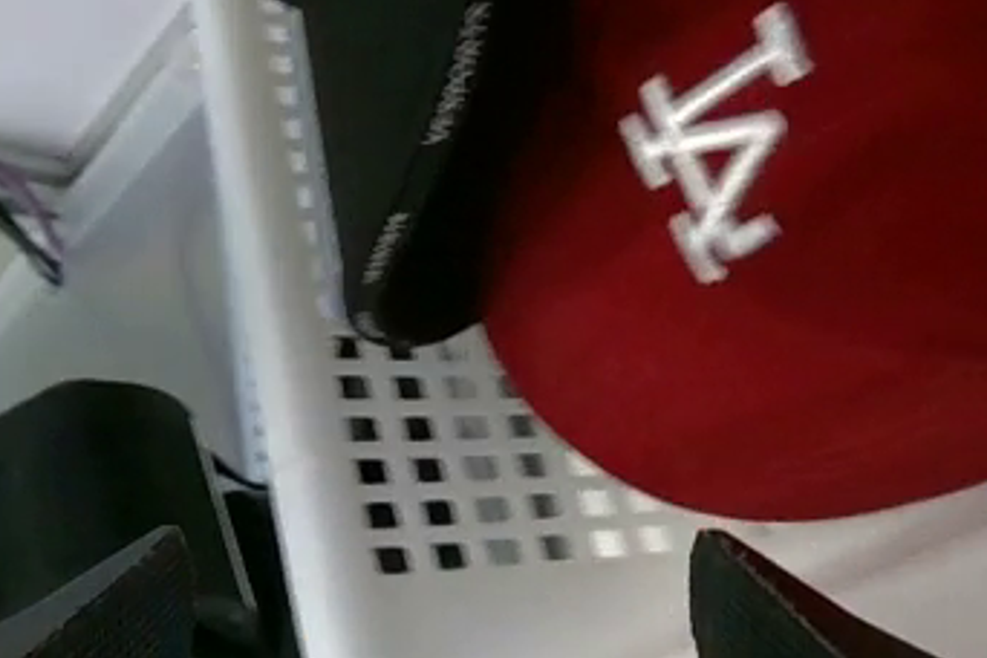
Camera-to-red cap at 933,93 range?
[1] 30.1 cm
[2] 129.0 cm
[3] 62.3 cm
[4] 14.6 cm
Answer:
4
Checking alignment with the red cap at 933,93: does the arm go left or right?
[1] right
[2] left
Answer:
1
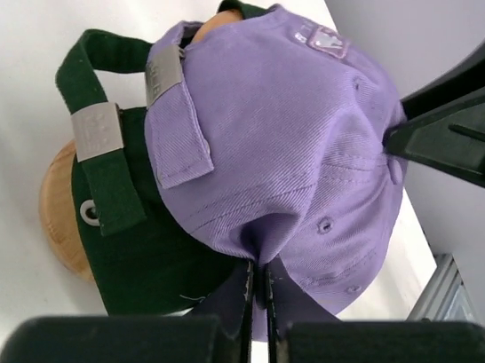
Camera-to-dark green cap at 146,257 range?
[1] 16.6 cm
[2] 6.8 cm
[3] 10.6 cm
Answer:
1
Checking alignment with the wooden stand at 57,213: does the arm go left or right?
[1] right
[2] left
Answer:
2
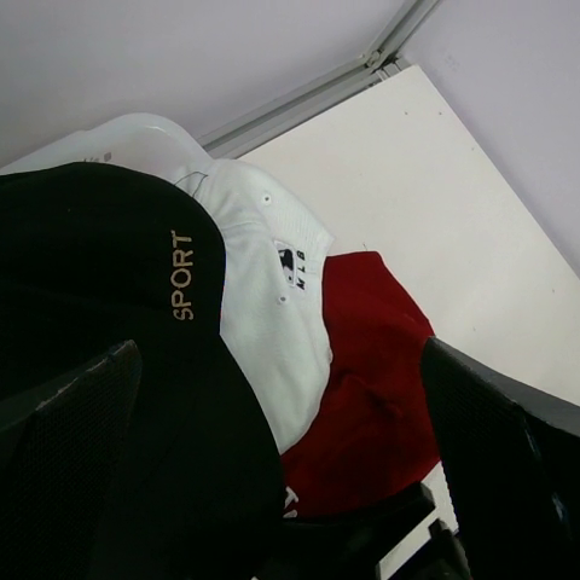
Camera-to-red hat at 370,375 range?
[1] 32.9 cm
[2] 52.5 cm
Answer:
1
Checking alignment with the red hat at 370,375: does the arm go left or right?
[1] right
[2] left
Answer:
1
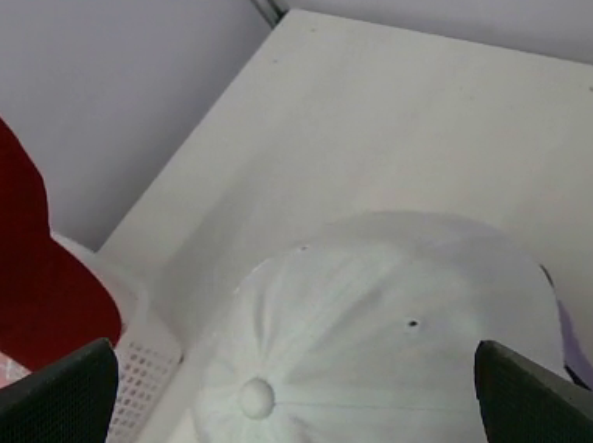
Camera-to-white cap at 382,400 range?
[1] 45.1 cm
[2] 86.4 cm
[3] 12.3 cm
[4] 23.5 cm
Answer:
4
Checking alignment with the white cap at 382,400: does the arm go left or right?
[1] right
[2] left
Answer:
1
